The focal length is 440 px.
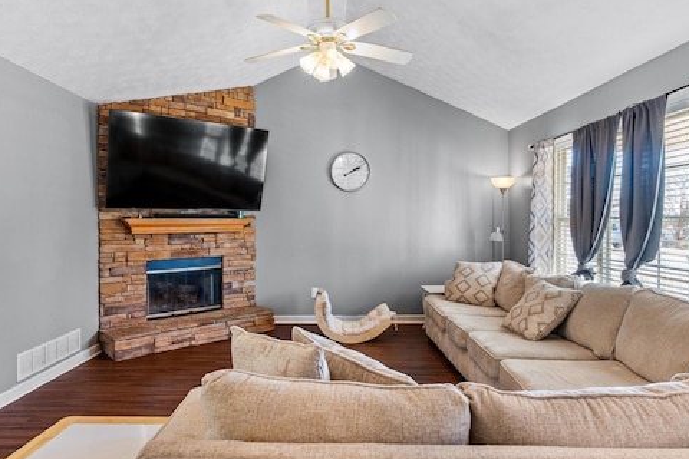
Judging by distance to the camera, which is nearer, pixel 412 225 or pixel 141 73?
pixel 141 73

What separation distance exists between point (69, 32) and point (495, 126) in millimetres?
4648

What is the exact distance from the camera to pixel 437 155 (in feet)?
18.3

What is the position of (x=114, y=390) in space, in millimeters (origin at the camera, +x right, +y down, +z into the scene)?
(-1739, 1221, 3234)

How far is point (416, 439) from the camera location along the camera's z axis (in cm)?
108

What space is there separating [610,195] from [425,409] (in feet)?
10.8

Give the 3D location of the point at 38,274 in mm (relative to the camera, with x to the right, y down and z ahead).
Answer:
(-2387, 355, 3354)

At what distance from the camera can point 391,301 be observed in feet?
18.2

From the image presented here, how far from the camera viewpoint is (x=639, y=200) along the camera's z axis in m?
3.21

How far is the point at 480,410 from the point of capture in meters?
1.13

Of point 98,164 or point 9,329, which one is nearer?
point 9,329

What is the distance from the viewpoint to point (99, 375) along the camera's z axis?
140 inches

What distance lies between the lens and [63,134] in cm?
371

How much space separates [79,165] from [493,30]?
3749mm

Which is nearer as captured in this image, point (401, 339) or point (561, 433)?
point (561, 433)

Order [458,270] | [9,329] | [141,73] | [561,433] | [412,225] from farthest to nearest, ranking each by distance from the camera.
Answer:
[412,225]
[458,270]
[141,73]
[9,329]
[561,433]

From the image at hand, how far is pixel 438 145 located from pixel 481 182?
0.74m

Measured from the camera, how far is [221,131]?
15.6 ft

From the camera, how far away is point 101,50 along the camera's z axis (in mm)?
3368

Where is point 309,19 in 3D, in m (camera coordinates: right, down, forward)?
(-0.35, -2.08, 4.39)

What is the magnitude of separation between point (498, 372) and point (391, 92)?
151 inches

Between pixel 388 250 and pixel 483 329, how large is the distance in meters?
2.22

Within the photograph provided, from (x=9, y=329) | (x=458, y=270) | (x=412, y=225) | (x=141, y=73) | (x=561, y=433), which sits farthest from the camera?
(x=412, y=225)
